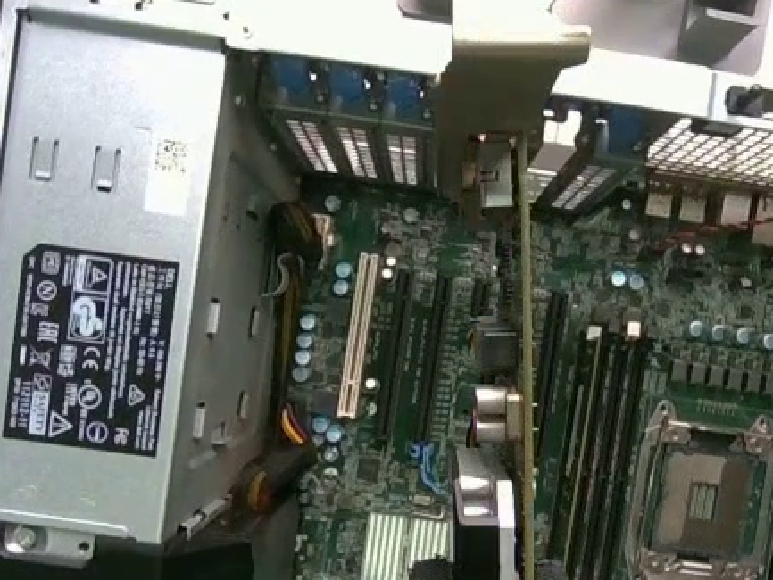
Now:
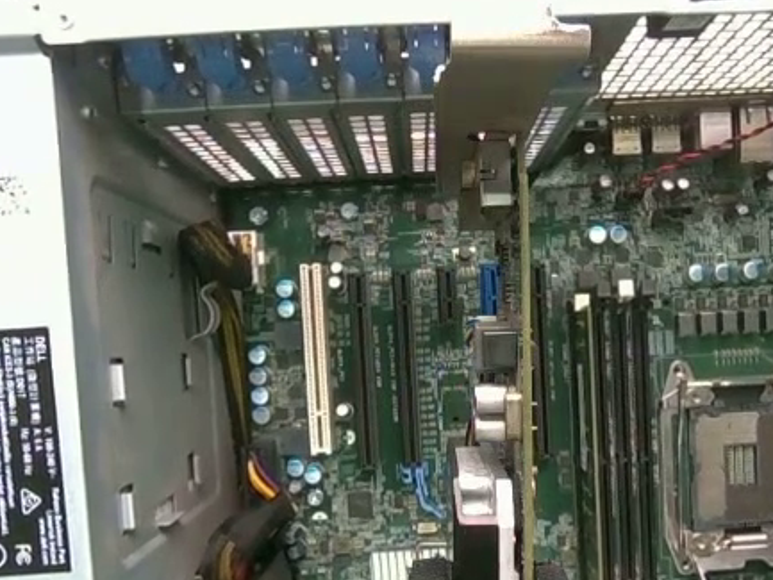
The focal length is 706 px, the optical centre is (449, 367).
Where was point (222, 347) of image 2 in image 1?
[280, 308]
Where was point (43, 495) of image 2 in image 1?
[147, 393]
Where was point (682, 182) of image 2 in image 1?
[699, 249]
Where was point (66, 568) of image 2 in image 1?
[152, 454]
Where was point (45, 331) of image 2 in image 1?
[176, 265]
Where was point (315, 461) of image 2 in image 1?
[337, 423]
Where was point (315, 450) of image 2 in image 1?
[340, 413]
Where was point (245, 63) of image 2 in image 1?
[366, 84]
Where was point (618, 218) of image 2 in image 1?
[639, 268]
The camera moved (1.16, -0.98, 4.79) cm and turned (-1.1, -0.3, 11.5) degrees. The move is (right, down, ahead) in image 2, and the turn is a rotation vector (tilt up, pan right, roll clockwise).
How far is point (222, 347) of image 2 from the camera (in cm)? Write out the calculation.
Same point in image 1: (280, 308)
Lens distortion: small
Without the rotation = (280, 308) rotated by (1.1, 0.3, -11.5) degrees = (274, 329)
Disparity in x = 274 − 222 = 52 px
Pixels from centre = 274 − 449 = -175 px
Depth = (focal length × move right − pixels from centre × move ahead) ÷ disparity = (706 × 1.16 − (-175) × 4.79) ÷ 52 = (818.96 − (-838.25)) ÷ 52 = 1657.21 ÷ 52 = 31.9 cm
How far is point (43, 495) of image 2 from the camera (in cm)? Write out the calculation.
Same point in image 1: (147, 393)
Lens distortion: small
Without the rotation = (147, 393) rotated by (1.1, 0.3, -11.5) degrees = (162, 439)
Disparity in x = 162 − 43 = 119 px
Pixels from centre = 162 − 449 = -287 px
Depth = (focal length × move right − pixels from centre × move ahead) ÷ disparity = (706 × 1.16 − (-287) × 4.79) ÷ 119 = (818.96 − (-1374.73)) ÷ 119 = 2193.69 ÷ 119 = 18.4 cm
